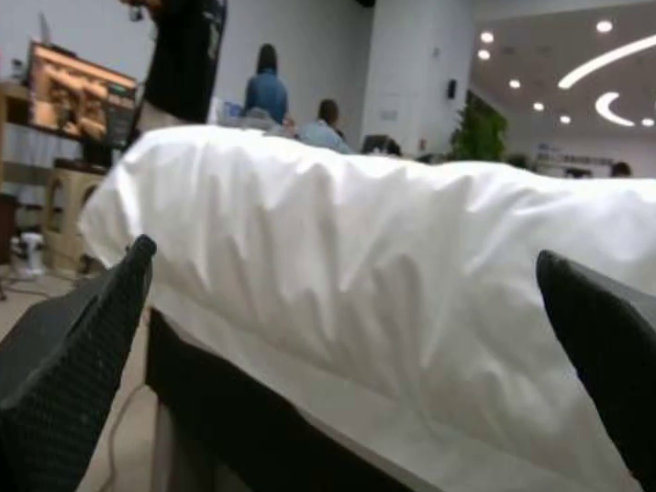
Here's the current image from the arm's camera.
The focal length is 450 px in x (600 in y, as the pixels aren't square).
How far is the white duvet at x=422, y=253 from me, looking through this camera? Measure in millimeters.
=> 395
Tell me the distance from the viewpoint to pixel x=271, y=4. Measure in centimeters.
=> 541.3
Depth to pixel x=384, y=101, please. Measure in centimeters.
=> 494.1
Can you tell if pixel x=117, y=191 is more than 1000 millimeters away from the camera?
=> No
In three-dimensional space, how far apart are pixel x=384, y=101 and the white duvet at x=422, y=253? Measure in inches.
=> 186.1
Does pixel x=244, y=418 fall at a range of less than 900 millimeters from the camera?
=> Yes
